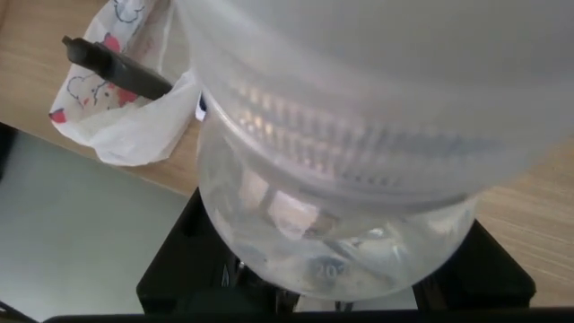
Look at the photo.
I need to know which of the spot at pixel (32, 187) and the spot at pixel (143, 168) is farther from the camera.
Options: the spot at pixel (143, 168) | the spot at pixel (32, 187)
the spot at pixel (32, 187)
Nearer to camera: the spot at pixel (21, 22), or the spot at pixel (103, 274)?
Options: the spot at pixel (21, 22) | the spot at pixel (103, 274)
the spot at pixel (21, 22)
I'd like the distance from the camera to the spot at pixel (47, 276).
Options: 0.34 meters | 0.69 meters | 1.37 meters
1.37 meters
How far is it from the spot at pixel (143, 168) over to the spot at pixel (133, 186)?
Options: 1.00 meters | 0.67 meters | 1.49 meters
1.00 meters
